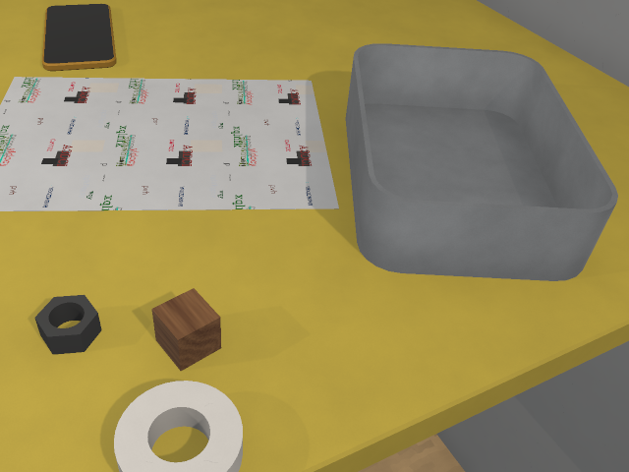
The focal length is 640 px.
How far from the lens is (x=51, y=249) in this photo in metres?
0.446

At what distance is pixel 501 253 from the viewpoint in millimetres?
445

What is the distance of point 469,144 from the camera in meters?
0.587

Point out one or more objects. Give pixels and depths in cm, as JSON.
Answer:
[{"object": "block", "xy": [187, 328], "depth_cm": 36.5}, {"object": "bin", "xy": [470, 155], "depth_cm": 57.2}, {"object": "nut", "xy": [66, 314], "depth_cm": 39.4}]

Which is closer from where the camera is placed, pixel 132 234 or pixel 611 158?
pixel 132 234

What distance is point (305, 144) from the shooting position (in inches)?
22.49

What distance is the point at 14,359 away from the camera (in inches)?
14.72

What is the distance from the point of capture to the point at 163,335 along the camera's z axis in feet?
1.236

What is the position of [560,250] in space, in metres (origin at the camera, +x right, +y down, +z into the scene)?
(0.169, 0.010, 0.444)

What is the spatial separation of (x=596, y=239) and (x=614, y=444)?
541mm

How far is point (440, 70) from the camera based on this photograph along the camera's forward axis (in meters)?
0.607

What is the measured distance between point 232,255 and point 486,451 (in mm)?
853

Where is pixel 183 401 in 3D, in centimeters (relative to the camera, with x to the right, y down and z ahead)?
(-7.1, 8.9, 34.1)

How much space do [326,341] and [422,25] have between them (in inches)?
20.44

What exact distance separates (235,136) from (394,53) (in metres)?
0.168

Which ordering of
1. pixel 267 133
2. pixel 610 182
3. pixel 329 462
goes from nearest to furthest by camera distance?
pixel 329 462
pixel 610 182
pixel 267 133

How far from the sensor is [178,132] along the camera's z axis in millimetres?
570
